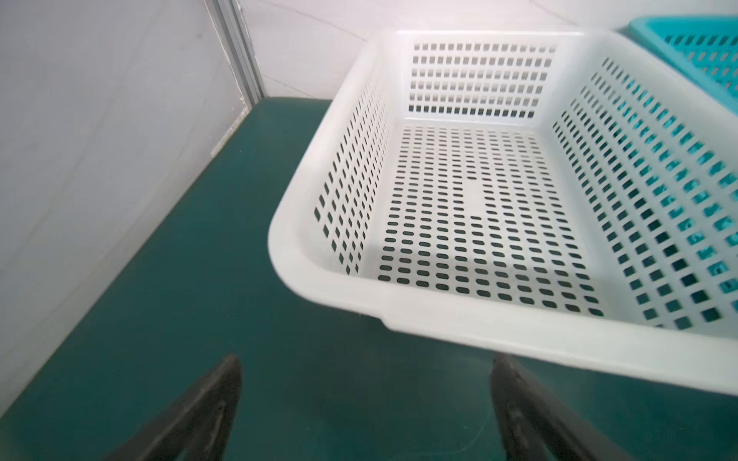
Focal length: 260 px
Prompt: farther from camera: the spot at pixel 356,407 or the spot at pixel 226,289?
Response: spot at pixel 226,289

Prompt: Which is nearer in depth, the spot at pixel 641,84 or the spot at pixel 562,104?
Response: spot at pixel 641,84

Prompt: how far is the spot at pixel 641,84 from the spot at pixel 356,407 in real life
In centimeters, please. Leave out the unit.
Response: 33.5

